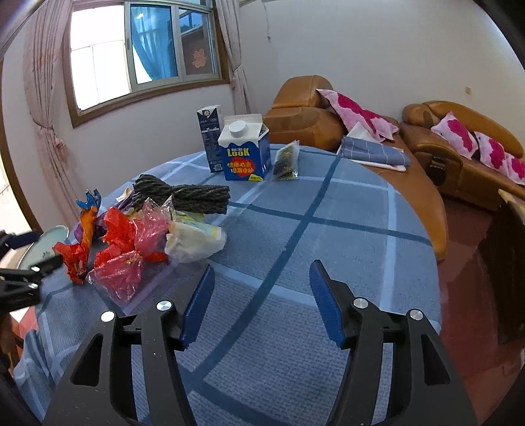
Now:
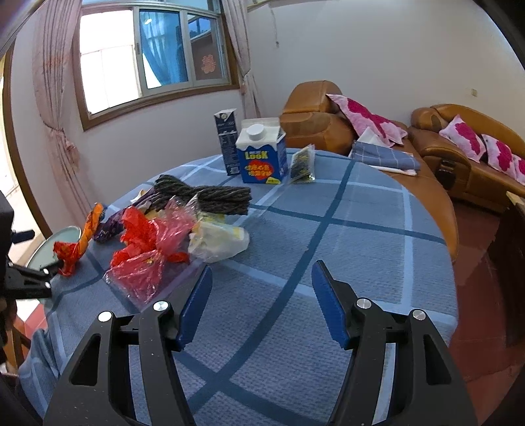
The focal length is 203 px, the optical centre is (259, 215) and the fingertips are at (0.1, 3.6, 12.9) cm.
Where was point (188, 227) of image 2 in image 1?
[164, 228]
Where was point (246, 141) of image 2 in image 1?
[228, 138]
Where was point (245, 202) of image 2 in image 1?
[223, 201]
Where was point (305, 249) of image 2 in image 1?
[283, 249]
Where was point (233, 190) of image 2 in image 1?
[211, 189]
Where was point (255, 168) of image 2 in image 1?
[237, 165]
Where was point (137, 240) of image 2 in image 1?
[118, 240]
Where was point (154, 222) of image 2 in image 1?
[134, 222]
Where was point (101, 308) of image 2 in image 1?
[87, 308]
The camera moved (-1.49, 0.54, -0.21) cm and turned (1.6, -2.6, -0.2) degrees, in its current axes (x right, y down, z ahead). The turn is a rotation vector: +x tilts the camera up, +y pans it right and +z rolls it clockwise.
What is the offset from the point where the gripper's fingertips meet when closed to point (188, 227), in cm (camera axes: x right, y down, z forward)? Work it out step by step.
Match in image 1: (164, 228)
Lens distortion: too large to triangulate
Depth ≈ 17.4 cm
Right of the camera ≈ -6.4 cm
Down from the camera ≈ 1.1 cm
From the fingertips = (right, down, depth) − fingertips = (-6.4, 1.1, 17.4) − (0.1, 3.6, 12.9) = (-6.5, -2.5, 4.5) cm
Would the fingertips close on that exact spot? no
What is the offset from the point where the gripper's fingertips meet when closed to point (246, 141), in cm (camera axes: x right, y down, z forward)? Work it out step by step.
Match in image 1: (228, 138)
Lens distortion: small
Corrected for the turn = (228, 138) rotated by (-1.6, 2.6, 0.2) degrees = (238, 145)
Parallax in x = 238 − 246 = -8 px, too small to triangulate
Depth ≈ 32.7 cm
Right of the camera ≈ -2.2 cm
Down from the camera ≈ -12.5 cm
From the fingertips = (right, down, depth) − fingertips = (-2.2, -12.5, 32.7) − (0.1, 3.6, 12.9) = (-2.3, -16.1, 19.8) cm
Would the fingertips close on that exact spot? no
